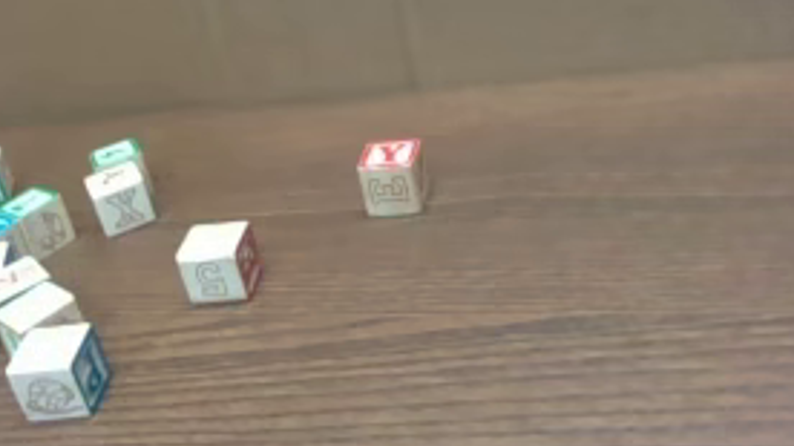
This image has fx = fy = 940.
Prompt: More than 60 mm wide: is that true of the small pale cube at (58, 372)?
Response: no

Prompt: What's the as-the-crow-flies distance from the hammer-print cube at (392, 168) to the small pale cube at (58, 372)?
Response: roughly 196 mm

